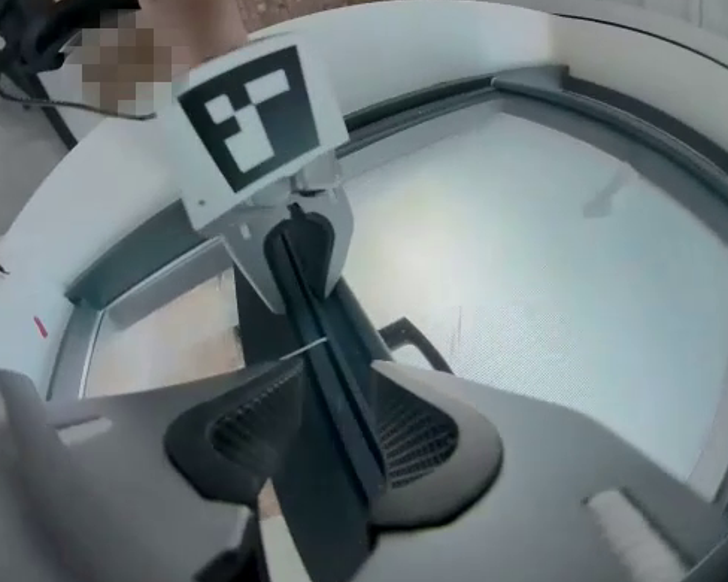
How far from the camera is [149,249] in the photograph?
41.3cm

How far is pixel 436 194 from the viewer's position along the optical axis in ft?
1.26

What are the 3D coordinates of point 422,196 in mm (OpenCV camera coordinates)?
(112, -171, 387)

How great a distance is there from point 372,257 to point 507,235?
0.687ft

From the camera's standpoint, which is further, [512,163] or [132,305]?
[132,305]

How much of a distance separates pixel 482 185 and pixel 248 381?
0.46 metres

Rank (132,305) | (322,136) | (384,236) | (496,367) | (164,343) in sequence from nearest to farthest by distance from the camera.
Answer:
(322,136) < (496,367) < (384,236) < (164,343) < (132,305)

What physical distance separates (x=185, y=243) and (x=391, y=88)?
652mm

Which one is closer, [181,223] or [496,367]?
[496,367]

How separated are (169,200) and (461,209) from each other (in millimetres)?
619

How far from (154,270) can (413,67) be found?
0.88m

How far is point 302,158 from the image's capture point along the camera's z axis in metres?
0.09

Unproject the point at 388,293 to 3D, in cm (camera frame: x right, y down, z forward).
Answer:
(3.2, 0.3, 29.8)

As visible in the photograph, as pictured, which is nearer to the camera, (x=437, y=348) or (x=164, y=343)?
(x=437, y=348)

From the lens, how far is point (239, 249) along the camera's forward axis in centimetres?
13.7

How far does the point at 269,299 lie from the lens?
0.18m

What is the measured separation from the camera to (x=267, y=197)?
0.392 ft

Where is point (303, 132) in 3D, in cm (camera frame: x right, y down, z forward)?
(-2.6, -7.0, 8.1)

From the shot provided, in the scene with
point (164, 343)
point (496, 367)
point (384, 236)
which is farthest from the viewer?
point (164, 343)

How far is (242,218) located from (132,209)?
0.53 metres

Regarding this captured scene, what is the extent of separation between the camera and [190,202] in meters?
0.07

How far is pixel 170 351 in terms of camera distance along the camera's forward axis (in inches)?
15.32

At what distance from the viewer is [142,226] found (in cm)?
37.8
